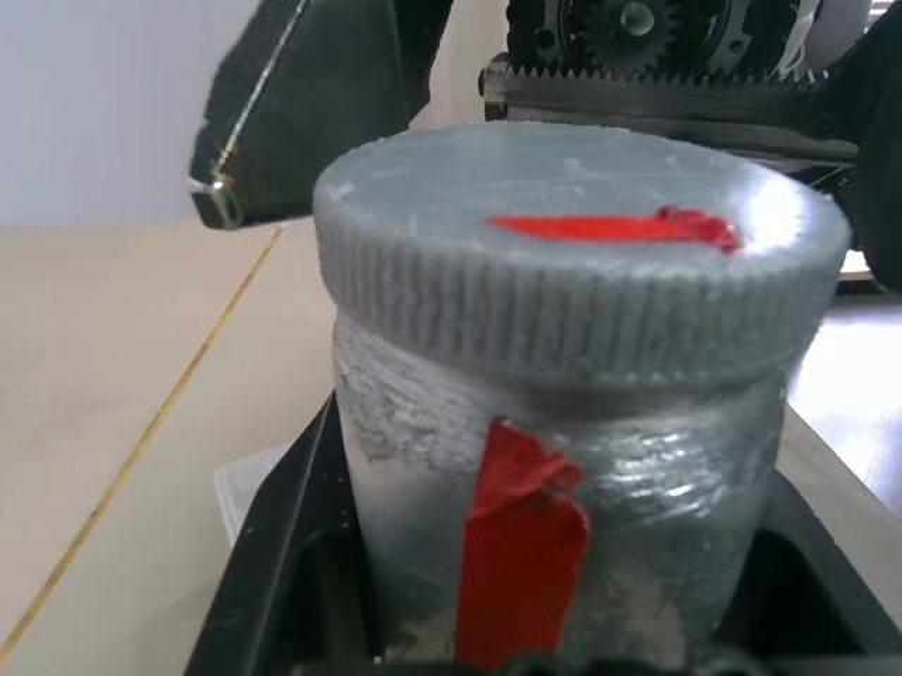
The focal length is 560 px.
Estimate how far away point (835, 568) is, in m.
0.06
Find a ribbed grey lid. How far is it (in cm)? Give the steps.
Pixel: (474, 295)
Endpoints: (317, 236), (835, 275)
Size in pixels = sqrt((835 - 317)**2 + (275 - 236)**2) = 519 px
True size ~ 5.1 cm
Depth = focal length * true size / size in pixels = 560 * 5.1 / 519 = 5.5 cm
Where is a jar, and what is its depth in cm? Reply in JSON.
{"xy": [678, 437], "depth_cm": 5.3}
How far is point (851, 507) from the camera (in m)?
0.23
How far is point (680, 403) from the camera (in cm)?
5.3
